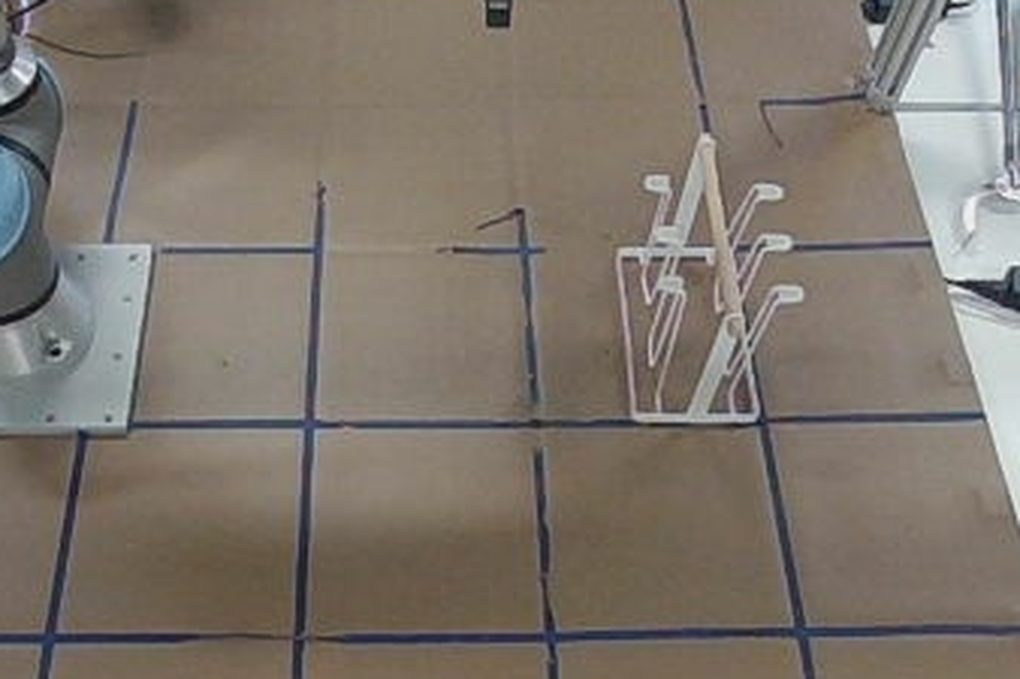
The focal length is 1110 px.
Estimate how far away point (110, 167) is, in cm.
137.1
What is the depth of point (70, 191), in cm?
134.6
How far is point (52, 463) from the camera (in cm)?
116.1
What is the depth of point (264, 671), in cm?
104.6
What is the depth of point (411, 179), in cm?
135.3
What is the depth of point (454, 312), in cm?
125.6
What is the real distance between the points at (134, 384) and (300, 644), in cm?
35.3
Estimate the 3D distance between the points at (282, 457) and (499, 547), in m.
0.245
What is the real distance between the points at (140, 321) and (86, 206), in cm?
20.1
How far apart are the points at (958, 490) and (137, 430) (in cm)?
85.1
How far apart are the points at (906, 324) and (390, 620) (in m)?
0.669
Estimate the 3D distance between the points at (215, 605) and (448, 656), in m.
0.231
